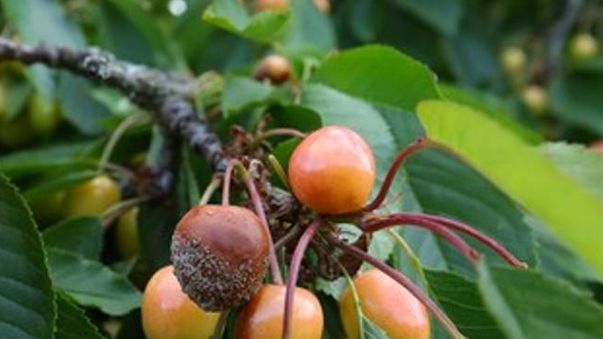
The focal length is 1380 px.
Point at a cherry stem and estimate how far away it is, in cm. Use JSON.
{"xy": [441, 228], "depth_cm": 28.2}
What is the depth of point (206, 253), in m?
0.271
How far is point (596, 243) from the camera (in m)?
0.217
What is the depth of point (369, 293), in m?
0.292
